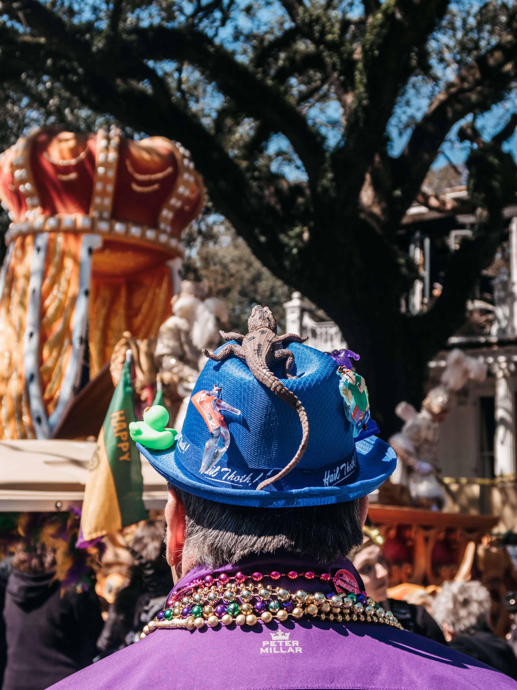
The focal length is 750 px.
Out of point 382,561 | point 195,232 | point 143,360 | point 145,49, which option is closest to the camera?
point 382,561

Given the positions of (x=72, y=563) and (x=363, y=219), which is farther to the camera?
(x=363, y=219)

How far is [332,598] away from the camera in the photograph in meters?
1.30

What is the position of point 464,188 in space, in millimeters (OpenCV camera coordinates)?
(5249, -3977, 19125)

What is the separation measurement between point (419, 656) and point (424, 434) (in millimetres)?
7068

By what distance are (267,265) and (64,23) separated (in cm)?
377

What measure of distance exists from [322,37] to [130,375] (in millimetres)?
7613

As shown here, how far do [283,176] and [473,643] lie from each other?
861 centimetres

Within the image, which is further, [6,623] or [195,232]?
[195,232]

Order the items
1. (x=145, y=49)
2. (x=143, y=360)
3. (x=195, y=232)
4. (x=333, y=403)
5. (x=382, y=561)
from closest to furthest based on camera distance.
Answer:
(x=333, y=403) < (x=382, y=561) < (x=143, y=360) < (x=145, y=49) < (x=195, y=232)

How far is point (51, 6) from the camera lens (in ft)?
32.5

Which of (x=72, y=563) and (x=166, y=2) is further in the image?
(x=166, y=2)

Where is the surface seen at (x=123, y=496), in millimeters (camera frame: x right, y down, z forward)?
(-668, 752, 3721)

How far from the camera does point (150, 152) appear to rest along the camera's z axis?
24.1 feet

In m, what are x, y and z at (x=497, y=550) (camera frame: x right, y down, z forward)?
(2.43, 2.09, 7.63)

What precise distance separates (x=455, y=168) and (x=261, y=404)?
13057 millimetres

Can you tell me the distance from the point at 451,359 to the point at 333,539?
25.5 feet

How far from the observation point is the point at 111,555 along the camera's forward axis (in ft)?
16.6

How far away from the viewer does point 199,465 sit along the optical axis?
4.56 ft

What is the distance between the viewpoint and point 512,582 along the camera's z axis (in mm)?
7559

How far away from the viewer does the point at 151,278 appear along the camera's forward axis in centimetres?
764

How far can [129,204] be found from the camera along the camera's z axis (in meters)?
7.23

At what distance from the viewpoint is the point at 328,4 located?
11.1 meters
